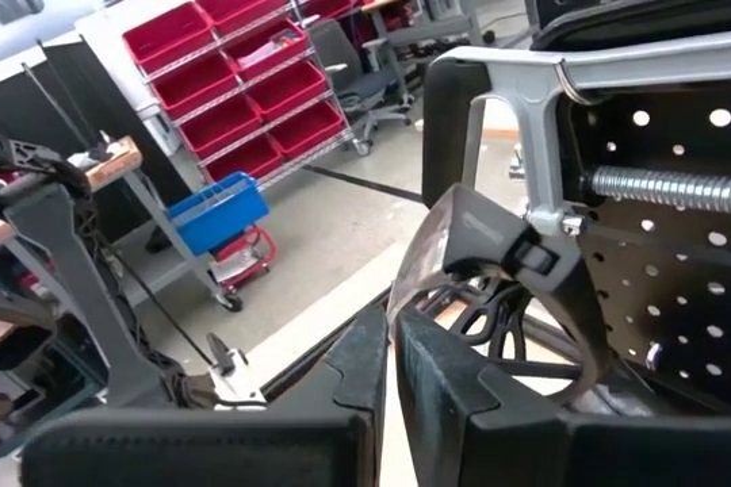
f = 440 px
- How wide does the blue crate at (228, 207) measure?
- 48.6 centimeters
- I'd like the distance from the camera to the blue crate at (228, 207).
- 247.8 centimeters
